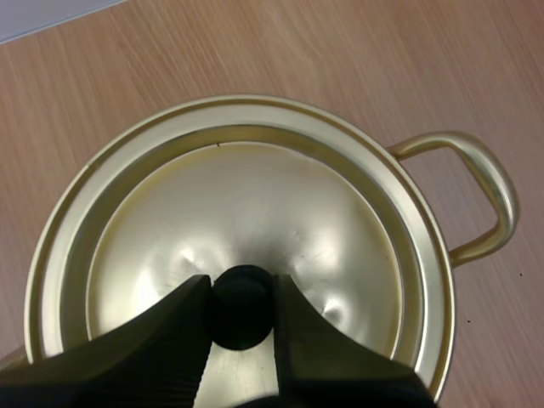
Identify whichever of the spot at pixel [42, 188] and the spot at pixel [309, 150] lies farther from the camera.
[1] the spot at pixel [42, 188] [2] the spot at pixel [309, 150]

1

Estimate the real-world distance between the spot at pixel [201, 56] and the spot at pixel [309, 150].
[1] 6 cm [2] 12 cm

2

How much greater is the camera distance to the spot at pixel [460, 267] than to the spot at pixel [388, 169]?
[1] 7 cm [2] 14 cm

1

Could you check if the spot at pixel [201, 56] is closer to the camera than 13 cm?
[1] Yes [2] No

2

Compute the depth of the spot at pixel [281, 48] in camera coordinates.
[1] 11 cm [2] 22 cm

2

